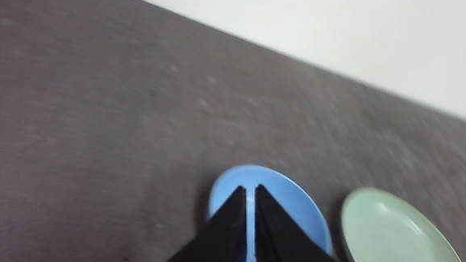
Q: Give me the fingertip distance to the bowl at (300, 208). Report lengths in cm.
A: 31.4
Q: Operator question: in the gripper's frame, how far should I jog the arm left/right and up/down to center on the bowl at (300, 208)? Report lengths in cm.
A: right by 5.5 and down by 18.4
